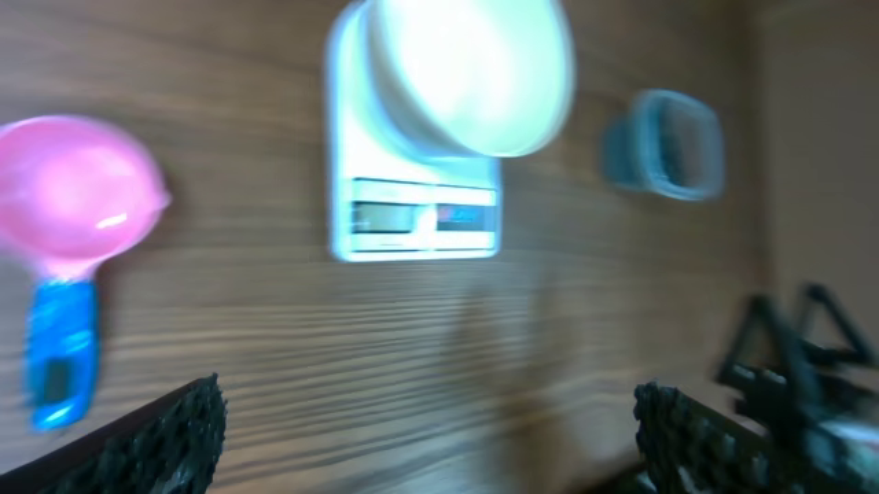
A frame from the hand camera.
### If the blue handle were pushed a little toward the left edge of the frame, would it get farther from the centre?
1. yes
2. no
1

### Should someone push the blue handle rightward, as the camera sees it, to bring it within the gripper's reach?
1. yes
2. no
1

